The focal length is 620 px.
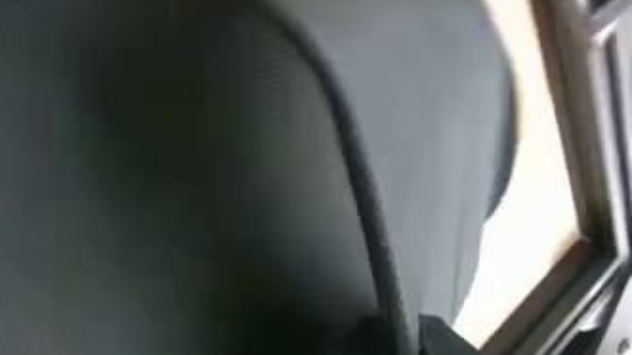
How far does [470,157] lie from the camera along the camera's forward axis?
0.13m

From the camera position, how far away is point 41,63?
0.379ft

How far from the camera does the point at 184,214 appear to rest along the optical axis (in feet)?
0.41

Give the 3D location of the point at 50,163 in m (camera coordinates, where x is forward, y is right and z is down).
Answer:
(0.121, -0.050, -0.002)

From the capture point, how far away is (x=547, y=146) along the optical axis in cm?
23.2

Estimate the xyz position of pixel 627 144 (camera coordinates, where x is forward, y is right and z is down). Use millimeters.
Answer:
(240, 123, -13)

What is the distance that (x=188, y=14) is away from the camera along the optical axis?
4.43 inches

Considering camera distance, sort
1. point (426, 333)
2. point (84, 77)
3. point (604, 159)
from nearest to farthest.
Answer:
point (426, 333), point (84, 77), point (604, 159)

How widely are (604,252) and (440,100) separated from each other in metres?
0.20

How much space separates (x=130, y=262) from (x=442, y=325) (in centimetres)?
6.6

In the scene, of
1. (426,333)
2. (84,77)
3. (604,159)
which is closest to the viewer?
(426,333)

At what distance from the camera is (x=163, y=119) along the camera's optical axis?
121 mm

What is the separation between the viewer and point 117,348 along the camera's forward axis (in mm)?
131

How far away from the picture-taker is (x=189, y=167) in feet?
0.40

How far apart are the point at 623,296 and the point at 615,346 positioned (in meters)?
0.04

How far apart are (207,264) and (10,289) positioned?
3.7cm

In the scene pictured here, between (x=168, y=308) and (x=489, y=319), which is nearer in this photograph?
(x=168, y=308)

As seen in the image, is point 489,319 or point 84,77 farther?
point 489,319

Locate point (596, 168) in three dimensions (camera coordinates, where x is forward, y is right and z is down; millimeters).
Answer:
(242, 111, -3)

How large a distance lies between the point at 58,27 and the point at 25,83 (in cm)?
1.1

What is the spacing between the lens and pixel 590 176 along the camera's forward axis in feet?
0.81

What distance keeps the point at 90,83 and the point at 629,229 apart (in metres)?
0.24

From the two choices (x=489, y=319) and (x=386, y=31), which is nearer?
(x=386, y=31)
